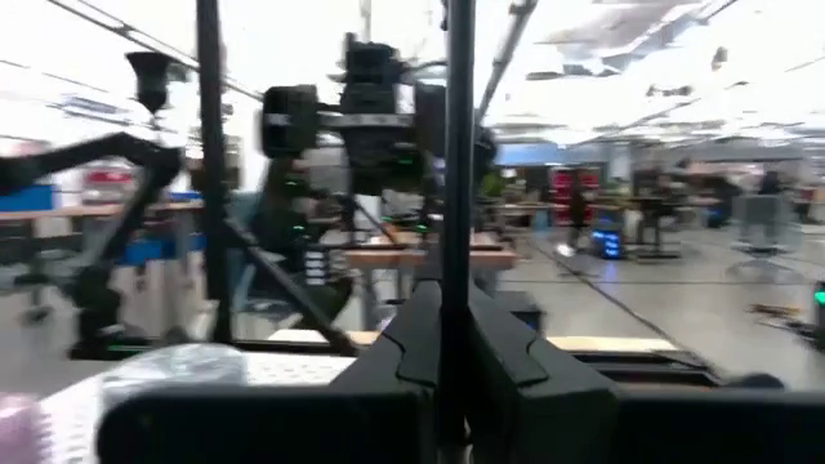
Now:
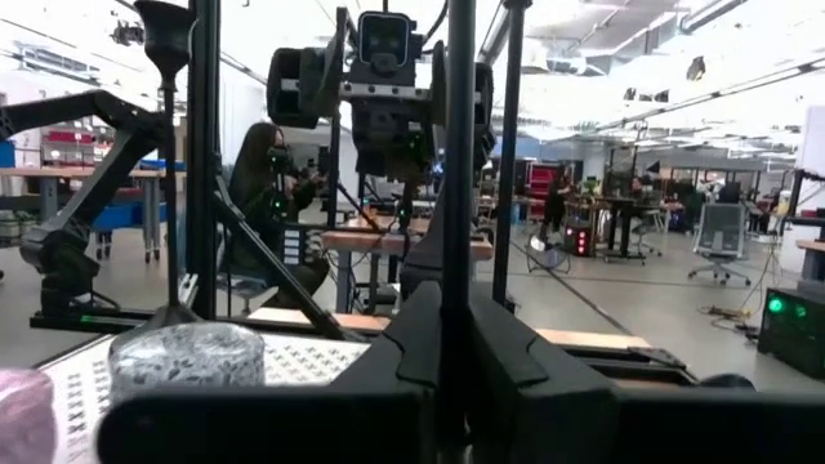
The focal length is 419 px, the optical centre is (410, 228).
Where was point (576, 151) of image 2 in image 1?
[600, 152]
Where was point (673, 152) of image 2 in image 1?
[703, 146]
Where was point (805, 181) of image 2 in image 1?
out of view
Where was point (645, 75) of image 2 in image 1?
[663, 70]
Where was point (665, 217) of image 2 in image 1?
[700, 213]
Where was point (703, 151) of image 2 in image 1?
[736, 142]
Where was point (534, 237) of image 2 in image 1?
[560, 243]
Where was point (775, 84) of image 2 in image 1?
[806, 67]
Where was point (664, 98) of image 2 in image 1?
[687, 92]
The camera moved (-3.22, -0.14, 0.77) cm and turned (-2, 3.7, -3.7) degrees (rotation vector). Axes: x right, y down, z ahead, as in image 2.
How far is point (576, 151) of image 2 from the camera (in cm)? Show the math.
Same point in image 1: (600, 152)
Lens distortion: small
With the camera's turn undone = (600, 152) rotated by (2, -3.7, 3.7) degrees = (574, 150)
Disparity in x = 574 - 576 = -2 px, too small to triangulate
Estimated depth ≈ 561.2 cm
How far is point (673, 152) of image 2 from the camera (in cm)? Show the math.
Same point in image 1: (703, 146)
Lens distortion: small
With the camera's turn undone = (703, 146) rotated by (2, -3.7, 3.7) degrees = (671, 152)
Disparity in x = 671 - 673 = -2 px, too small to triangulate
Estimated depth ≈ 527.1 cm
